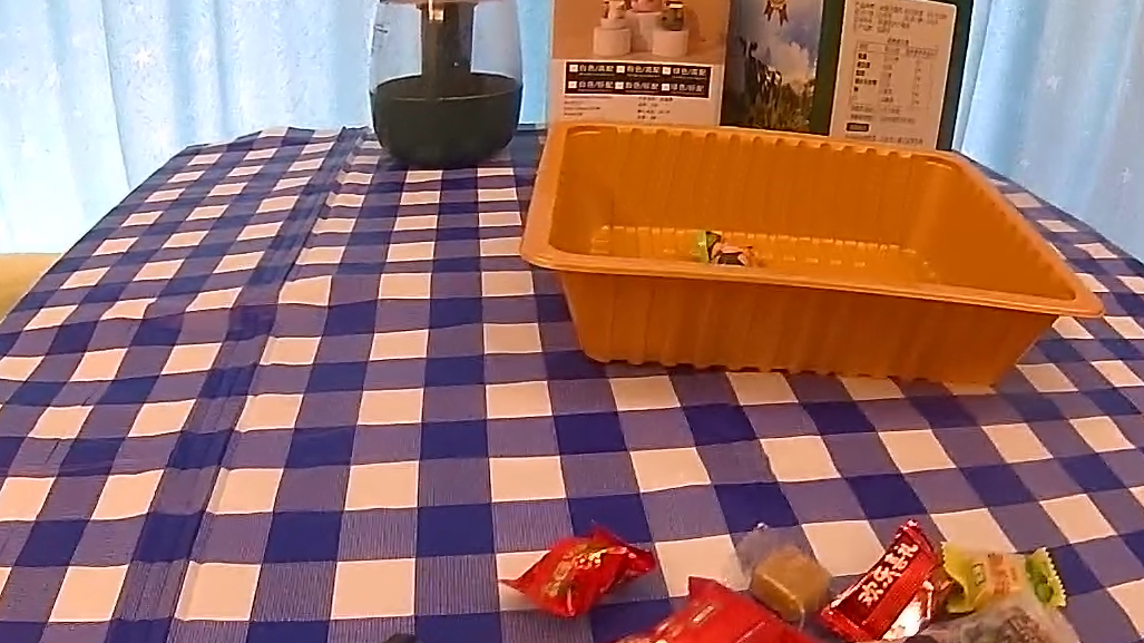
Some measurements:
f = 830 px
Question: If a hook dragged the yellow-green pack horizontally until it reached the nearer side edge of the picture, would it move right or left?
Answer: Right

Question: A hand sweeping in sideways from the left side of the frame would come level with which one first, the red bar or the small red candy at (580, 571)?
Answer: The small red candy

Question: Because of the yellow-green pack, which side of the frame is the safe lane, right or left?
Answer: Left

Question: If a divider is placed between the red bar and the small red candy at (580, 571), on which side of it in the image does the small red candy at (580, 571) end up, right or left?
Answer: Left

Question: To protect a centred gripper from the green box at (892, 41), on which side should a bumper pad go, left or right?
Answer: Right

